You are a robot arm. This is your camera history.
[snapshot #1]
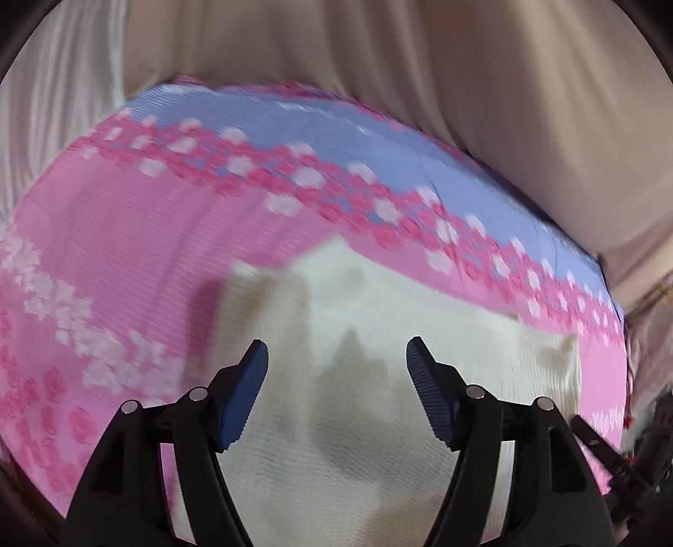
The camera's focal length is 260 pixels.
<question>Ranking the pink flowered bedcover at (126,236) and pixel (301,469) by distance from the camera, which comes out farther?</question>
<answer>the pink flowered bedcover at (126,236)</answer>
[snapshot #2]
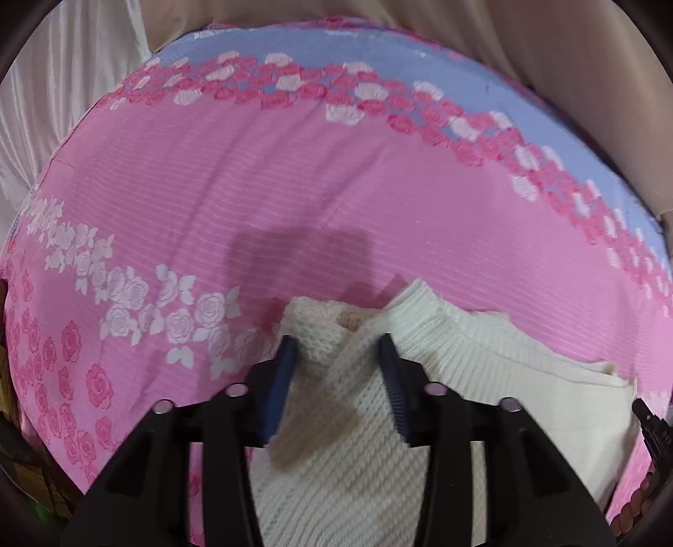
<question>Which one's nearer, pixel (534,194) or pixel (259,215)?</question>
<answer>pixel (259,215)</answer>
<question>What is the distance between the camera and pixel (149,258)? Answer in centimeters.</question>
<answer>roughly 16.1 centimeters</answer>
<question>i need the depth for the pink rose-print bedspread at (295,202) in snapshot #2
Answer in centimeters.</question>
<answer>roughly 18.2 centimeters</answer>
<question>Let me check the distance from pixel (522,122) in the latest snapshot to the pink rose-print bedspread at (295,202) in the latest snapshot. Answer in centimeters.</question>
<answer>roughly 35.6 centimeters</answer>
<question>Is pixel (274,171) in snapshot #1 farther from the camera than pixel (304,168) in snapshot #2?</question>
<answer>yes</answer>
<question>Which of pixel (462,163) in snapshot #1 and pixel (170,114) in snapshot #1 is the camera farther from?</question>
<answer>pixel (462,163) in snapshot #1</answer>
